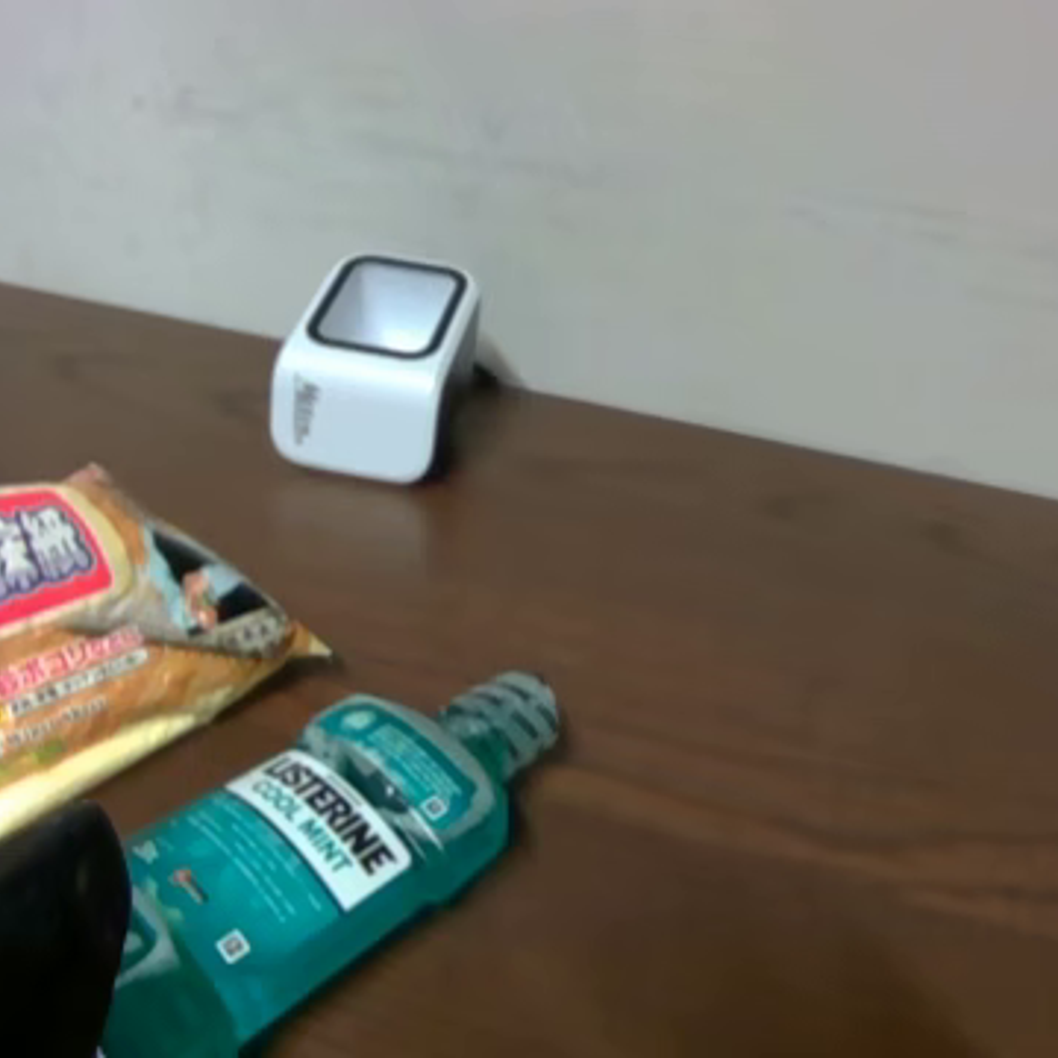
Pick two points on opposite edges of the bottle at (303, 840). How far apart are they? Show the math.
Real span: about 5.7 cm
Endpoints: (251, 773), (380, 940)
Span in the image = sqrt((380 - 251)^2 + (940 - 773)^2) = 211 px
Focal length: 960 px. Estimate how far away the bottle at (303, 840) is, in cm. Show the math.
Distance from the camera = focal length * real span / span in the image = 960 * 5.7 / 211 = 25.9 cm
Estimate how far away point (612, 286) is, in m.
0.585
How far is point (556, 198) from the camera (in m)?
0.567
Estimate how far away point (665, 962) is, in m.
0.275
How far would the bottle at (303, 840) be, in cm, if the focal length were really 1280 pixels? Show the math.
Distance from the camera = focal length * real span / span in the image = 1280 * 5.7 / 211 = 34.6 cm
